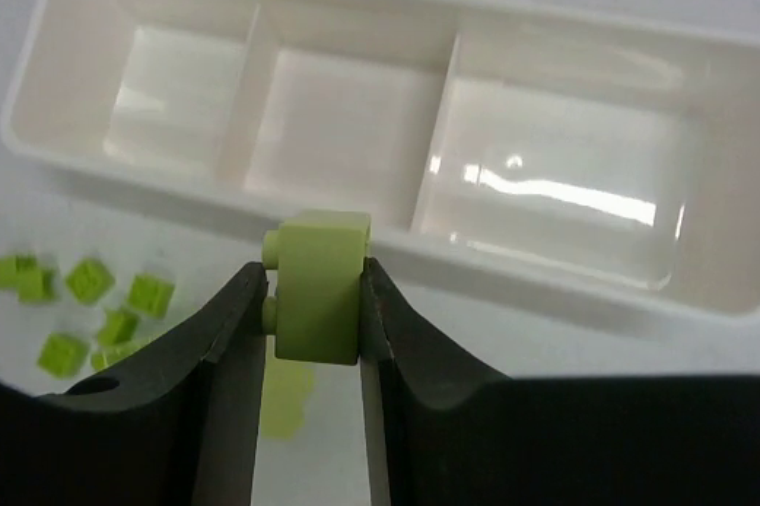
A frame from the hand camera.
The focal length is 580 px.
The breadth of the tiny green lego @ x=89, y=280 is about 0.020 metres.
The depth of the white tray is 0.250 metres.
